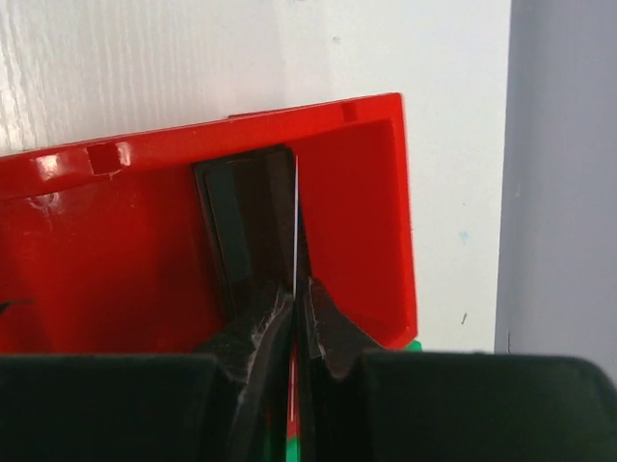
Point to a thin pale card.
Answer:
(295, 217)

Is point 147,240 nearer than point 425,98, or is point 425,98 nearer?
point 147,240

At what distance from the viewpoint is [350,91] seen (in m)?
0.263

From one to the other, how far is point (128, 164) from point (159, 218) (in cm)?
8.7

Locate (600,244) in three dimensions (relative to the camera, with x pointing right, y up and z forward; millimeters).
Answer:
(285, -14, 408)

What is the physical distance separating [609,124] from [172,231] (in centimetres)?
40.5

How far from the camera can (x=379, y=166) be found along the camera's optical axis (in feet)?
0.601

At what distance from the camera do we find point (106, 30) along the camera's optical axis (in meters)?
0.165

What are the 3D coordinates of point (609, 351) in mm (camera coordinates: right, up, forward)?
(301, -121, 418)

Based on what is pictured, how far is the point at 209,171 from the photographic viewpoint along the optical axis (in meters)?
0.187

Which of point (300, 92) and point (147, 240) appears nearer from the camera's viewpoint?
point (147, 240)

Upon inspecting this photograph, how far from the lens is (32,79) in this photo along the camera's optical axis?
0.495 ft

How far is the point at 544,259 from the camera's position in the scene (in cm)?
45.1

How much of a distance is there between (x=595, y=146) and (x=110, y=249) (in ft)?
1.411

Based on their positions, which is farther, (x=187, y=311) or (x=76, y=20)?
(x=187, y=311)

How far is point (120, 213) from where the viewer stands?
0.176 meters

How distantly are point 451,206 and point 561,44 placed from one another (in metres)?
0.203

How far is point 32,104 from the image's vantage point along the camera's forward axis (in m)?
0.152
